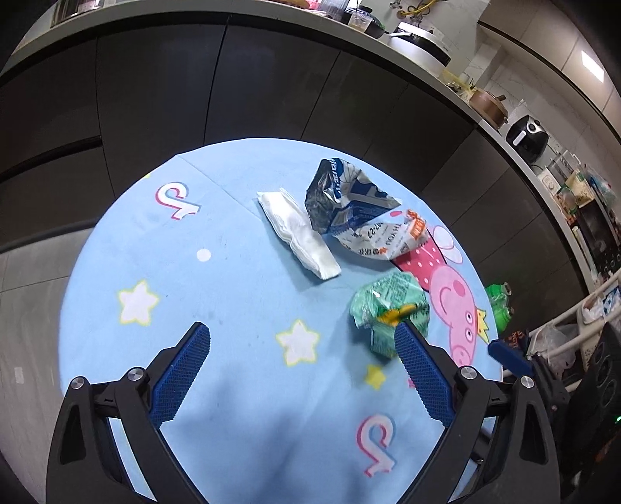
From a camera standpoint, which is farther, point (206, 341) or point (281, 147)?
point (281, 147)

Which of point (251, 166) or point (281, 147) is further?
point (281, 147)

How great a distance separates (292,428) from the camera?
0.147 meters

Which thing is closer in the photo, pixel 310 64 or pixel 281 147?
pixel 281 147

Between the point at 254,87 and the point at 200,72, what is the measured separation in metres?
0.166

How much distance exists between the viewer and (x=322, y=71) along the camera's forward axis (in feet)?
1.817

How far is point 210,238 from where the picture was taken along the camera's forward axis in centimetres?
21.0

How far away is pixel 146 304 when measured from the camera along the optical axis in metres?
0.157

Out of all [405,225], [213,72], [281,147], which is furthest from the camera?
[213,72]

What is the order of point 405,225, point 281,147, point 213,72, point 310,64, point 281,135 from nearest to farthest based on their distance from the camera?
point 405,225, point 281,147, point 213,72, point 310,64, point 281,135

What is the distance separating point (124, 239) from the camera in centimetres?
17.4

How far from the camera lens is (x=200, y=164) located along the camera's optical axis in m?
0.253

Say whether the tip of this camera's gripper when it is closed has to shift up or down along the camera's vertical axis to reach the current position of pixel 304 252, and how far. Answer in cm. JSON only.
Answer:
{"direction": "up", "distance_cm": 4.3}

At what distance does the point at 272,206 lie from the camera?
0.241 metres

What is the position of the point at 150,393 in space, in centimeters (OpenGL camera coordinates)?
(-5.3, -4.5, -5.9)

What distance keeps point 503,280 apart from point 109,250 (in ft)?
5.168

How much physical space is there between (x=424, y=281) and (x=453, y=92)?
1042 millimetres

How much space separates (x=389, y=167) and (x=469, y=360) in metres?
1.076

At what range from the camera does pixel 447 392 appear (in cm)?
6.2

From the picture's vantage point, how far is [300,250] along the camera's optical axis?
0.730 ft

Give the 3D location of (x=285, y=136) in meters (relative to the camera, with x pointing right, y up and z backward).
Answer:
(-0.066, 0.428, -0.742)

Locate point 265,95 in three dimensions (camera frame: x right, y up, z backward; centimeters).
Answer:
(-11.4, 48.7, -57.2)

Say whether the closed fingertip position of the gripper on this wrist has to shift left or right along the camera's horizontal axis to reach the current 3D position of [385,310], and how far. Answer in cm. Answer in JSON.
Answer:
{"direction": "right", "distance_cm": 6.4}

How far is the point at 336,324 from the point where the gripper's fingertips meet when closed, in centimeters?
8.6

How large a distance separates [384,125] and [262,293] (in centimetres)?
93.5

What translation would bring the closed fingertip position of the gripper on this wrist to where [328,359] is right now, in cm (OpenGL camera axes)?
(2.1, -4.8, -5.8)

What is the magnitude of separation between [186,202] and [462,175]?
4.903 feet
